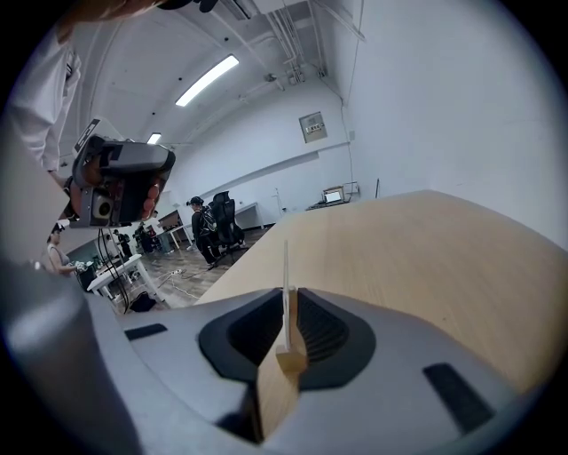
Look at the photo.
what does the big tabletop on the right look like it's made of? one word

Wood

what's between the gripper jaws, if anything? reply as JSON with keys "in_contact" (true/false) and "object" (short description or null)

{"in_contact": true, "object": "thin, flat light-tan piece"}

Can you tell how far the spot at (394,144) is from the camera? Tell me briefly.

From the lens, the spot at (394,144) is about 0.87 metres away.

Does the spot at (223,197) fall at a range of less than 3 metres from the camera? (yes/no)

Yes

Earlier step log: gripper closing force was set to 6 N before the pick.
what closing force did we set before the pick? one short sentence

The closing force was set to 6 N.

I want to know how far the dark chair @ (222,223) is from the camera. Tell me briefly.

Measured from the camera, the dark chair @ (222,223) is 1.98 metres away.

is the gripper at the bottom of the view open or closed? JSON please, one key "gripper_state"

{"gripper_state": "closed"}

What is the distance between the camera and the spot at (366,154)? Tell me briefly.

Measured from the camera, the spot at (366,154) is 1.65 metres away.

